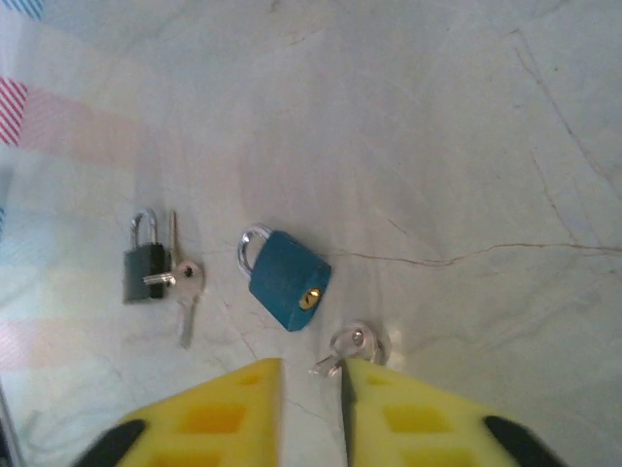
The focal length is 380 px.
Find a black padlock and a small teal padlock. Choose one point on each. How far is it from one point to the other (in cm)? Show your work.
Black padlock: pixel (146, 260), depth ~ 18.7 cm
Small teal padlock: pixel (288, 276), depth ~ 12.0 cm
Difference across the image ~ 7.3 cm
Depth difference = 18.7 - 12.0 = 6.7 cm
Total distance = sqrt(difference across the image**2 + depth difference**2) = sqrt(7.3**2 + 6.7**2) = 9.9 cm
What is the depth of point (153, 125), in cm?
22.5
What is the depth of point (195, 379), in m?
0.167
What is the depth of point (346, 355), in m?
0.115
